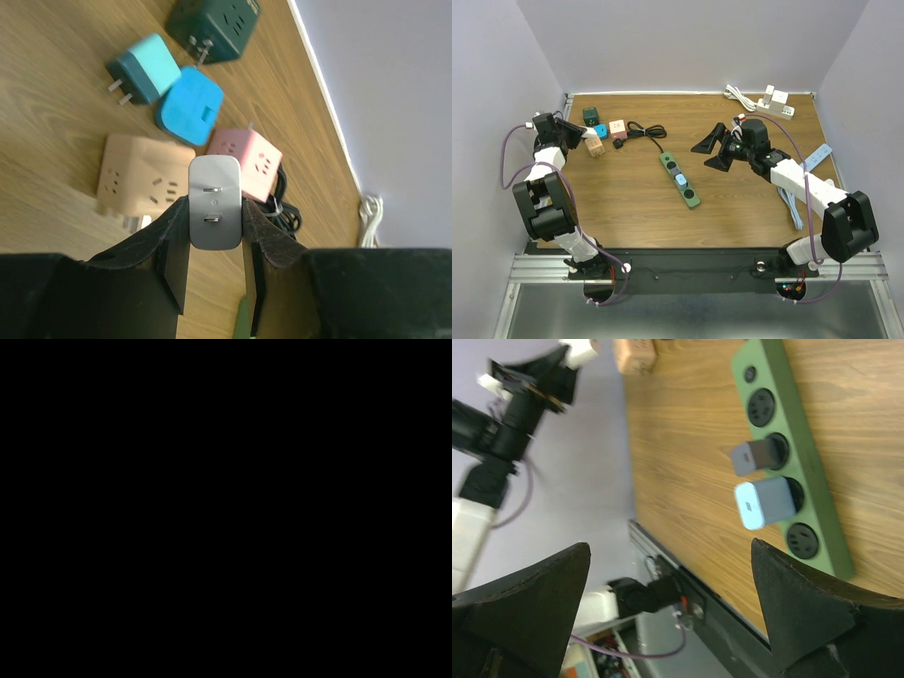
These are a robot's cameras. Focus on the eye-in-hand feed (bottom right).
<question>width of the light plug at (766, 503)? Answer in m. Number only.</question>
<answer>0.050</answer>
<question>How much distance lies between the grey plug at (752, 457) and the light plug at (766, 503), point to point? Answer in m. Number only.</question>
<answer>0.042</answer>
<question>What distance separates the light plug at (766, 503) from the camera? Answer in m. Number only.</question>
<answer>0.243</answer>
